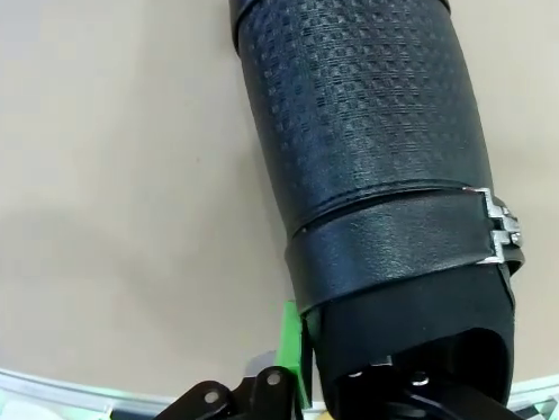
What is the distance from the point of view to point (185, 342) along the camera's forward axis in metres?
0.220

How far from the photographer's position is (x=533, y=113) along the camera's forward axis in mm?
173

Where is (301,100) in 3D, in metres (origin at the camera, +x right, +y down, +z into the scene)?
(0.006, -0.031, 0.114)

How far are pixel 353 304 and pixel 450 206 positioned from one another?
0.120ft

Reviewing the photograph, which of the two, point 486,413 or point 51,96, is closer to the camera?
point 486,413

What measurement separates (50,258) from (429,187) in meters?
0.195

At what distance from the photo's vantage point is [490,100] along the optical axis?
0.172 meters

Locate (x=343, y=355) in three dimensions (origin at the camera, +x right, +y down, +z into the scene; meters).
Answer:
(0.016, 0.038, 0.102)

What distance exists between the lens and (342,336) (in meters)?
0.103

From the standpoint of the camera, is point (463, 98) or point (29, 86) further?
point (29, 86)

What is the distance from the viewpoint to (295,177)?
4.61 inches

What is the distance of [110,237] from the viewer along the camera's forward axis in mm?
195

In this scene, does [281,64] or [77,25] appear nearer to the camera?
[281,64]

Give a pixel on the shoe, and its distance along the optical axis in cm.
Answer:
(361,103), 10.8 cm

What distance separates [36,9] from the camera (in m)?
0.154

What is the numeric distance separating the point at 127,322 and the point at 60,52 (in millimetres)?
146

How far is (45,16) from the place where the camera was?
15.5 cm

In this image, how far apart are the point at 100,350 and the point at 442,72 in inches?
9.07
